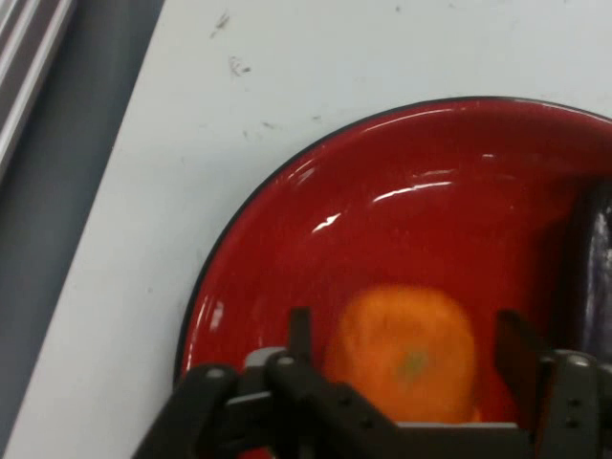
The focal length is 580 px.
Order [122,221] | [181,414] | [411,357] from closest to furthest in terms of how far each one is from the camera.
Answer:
[181,414]
[411,357]
[122,221]

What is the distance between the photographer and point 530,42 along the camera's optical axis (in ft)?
1.03

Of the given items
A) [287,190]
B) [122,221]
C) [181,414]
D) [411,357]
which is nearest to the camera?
[181,414]

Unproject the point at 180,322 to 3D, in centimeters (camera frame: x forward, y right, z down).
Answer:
(26.9, -5.9, 4.4)

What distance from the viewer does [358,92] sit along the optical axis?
0.31 metres

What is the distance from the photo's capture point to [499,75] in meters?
0.31

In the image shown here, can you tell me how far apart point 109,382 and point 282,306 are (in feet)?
0.28

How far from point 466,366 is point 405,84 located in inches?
6.06

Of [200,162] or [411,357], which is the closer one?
[411,357]

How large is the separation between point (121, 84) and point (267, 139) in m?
0.11

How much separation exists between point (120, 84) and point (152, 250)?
0.413 feet

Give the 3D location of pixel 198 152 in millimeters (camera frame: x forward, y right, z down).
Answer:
(308, -57, -41)

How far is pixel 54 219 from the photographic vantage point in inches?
12.70

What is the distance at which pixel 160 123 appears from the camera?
0.32 m

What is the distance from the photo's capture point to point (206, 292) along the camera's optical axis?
0.23m

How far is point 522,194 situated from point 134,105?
0.21m

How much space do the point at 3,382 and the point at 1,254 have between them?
71mm

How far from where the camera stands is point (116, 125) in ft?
1.12

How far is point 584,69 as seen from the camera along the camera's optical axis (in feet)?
0.99

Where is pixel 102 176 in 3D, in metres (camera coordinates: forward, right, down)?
(0.328, -0.115, -0.030)

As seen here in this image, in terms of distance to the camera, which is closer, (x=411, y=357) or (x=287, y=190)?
(x=411, y=357)

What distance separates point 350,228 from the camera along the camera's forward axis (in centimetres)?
27.1

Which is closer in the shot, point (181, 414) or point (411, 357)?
point (181, 414)
